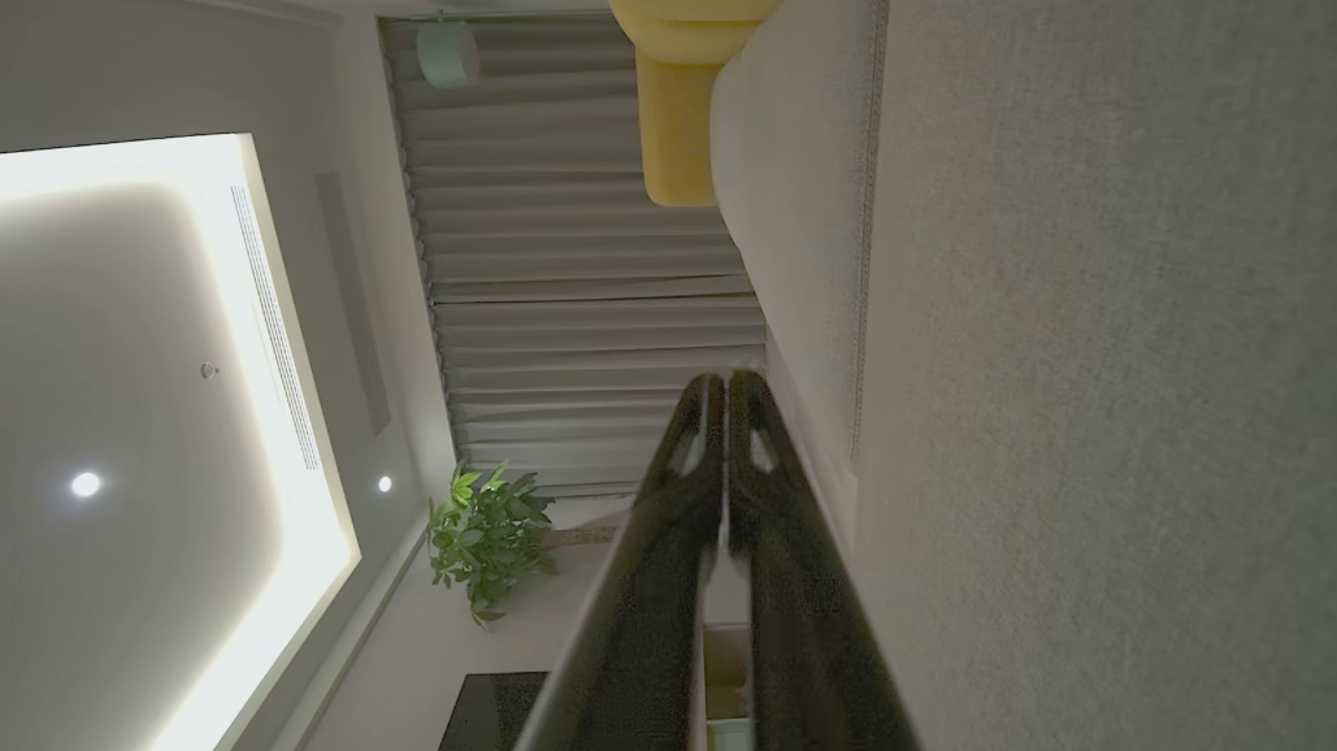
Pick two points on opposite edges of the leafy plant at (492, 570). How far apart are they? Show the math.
True size ≈ 74.2 cm
Edge pixels: (485, 482), (496, 619)
Size in pixels = √((496 − 485)² + (619 − 482)²) = 137 px
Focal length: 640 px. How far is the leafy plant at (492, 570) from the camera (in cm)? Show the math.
Depth = focal length × true size / size in pixels = 640 × 74.2 / 137 = 346.6 cm
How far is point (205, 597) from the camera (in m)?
2.55
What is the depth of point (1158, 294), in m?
0.15
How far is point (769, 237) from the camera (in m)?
0.94
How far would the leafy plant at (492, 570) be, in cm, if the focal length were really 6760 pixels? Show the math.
Depth = focal length × true size / size in pixels = 6760 × 74.2 / 137 = 3661.3 cm
